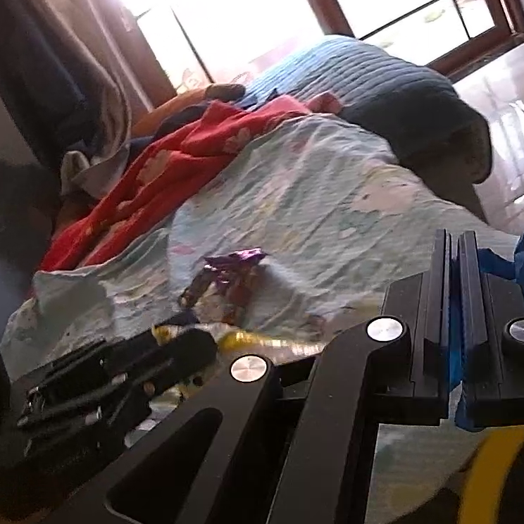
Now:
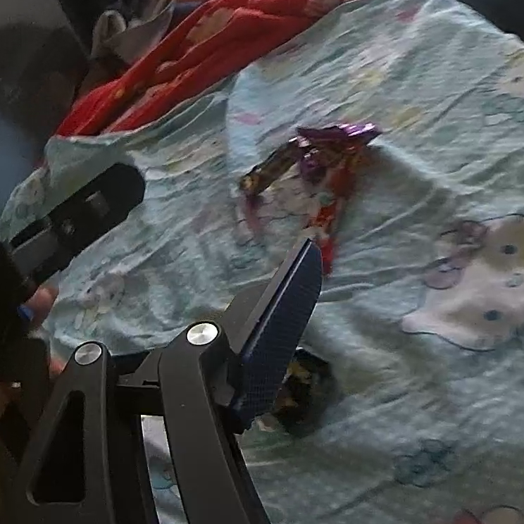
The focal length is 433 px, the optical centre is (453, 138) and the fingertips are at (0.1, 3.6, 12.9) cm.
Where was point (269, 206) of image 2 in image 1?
[198, 317]
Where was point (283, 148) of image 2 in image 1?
[201, 273]
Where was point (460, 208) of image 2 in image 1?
[311, 307]
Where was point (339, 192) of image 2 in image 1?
[236, 303]
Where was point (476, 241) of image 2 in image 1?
[319, 330]
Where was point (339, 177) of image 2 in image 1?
[236, 291]
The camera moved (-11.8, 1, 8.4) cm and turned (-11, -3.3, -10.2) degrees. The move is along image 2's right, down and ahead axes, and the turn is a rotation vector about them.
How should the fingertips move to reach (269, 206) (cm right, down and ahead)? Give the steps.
Match in image 1: (198, 317)
Lens distortion: too large to triangulate
Estimated depth ≈ 30.9 cm
Right of the camera ≈ -14.2 cm
Down from the camera ≈ 5.3 cm
From the fingertips = (right, down, depth) − fingertips = (-14.2, 5.3, 30.9) − (0.1, 3.6, 12.9) = (-14.3, 1.7, 18.0) cm
Between the fingers? no
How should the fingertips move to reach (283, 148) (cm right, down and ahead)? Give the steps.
Match in image 1: (201, 273)
Lens distortion: too large to triangulate
Estimated depth ≈ 32.0 cm
Right of the camera ≈ -13.3 cm
Down from the camera ≈ 0.8 cm
From the fingertips = (right, down, depth) − fingertips = (-13.3, 0.8, 32.0) − (0.1, 3.6, 12.9) = (-13.4, -2.8, 19.1) cm
Between the fingers? no
